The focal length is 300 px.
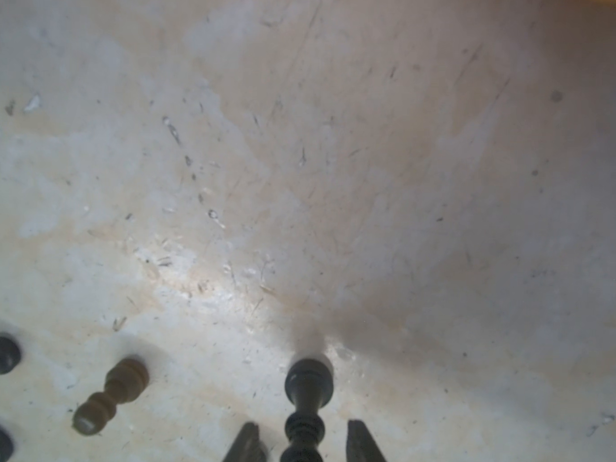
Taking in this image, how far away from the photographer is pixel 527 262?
4.15 inches

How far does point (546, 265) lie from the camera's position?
0.346 feet

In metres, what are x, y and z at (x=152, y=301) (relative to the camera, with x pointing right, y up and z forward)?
(-0.062, -0.027, 0.118)

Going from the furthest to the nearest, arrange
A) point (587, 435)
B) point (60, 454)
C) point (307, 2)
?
point (60, 454)
point (587, 435)
point (307, 2)

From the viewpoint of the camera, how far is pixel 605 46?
0.09 metres

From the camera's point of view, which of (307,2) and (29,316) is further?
(29,316)

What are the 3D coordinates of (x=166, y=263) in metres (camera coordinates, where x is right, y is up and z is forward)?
(-0.055, -0.012, 0.114)

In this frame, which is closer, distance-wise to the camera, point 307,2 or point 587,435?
point 307,2

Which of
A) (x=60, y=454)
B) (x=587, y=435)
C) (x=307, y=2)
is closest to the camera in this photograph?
(x=307, y=2)

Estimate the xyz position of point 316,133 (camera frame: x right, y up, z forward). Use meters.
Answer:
(0.003, 0.030, 0.102)

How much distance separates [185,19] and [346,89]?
0.178ft

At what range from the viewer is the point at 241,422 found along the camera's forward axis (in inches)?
5.00

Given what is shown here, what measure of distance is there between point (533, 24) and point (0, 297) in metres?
0.21

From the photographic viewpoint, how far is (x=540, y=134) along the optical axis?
0.320 feet

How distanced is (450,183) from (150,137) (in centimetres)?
10.3

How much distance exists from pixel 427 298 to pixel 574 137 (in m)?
0.07

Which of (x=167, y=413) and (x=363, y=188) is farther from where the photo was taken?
(x=167, y=413)

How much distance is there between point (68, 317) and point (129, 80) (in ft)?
0.30

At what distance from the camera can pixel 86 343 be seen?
4.88 inches

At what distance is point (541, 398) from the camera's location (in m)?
0.12

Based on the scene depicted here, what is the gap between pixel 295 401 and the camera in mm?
105

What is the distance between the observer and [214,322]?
11.8 cm
